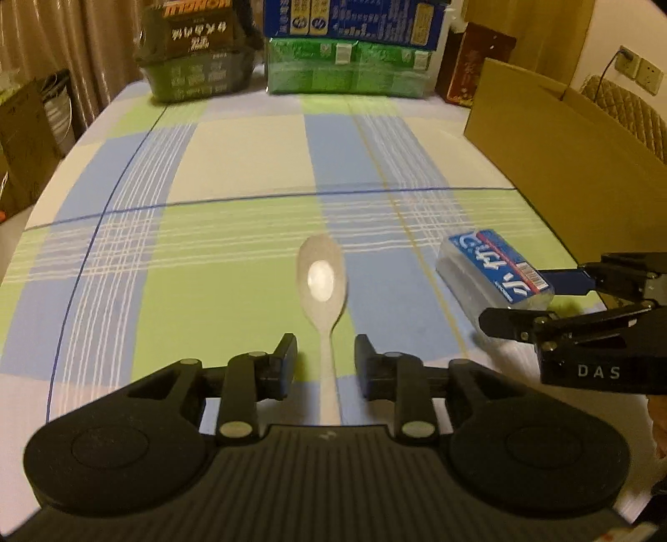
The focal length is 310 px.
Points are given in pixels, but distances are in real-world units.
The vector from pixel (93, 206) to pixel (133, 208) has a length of 56 millimetres.
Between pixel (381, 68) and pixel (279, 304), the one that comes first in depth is pixel (279, 304).
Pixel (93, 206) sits 247 millimetres from the camera.
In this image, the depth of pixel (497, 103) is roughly 308 millimetres.
